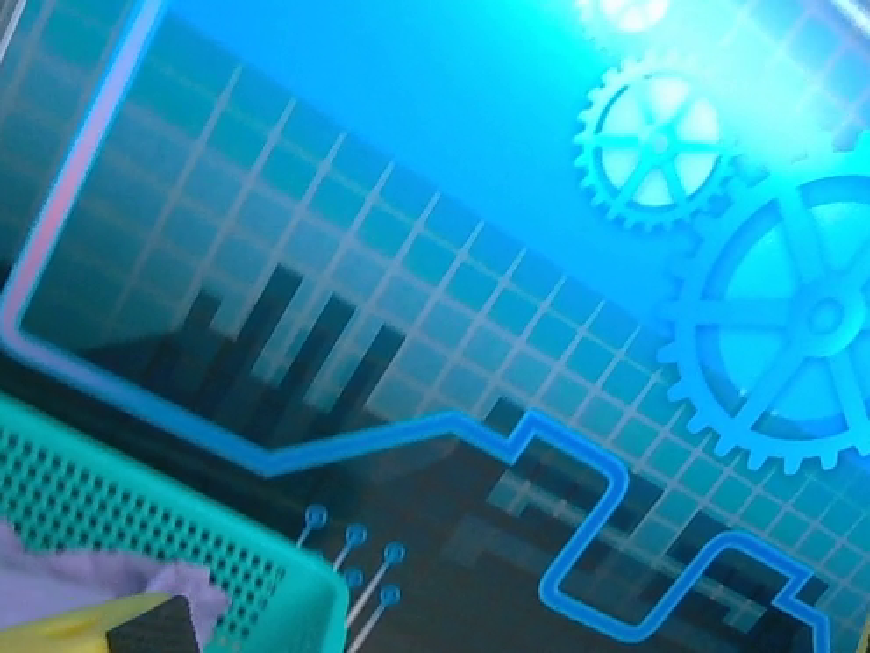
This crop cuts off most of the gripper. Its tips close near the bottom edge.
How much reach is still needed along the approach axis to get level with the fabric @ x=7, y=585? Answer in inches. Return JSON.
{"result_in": 9.2}

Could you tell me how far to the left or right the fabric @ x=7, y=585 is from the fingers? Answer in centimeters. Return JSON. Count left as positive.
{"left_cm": 31.0}

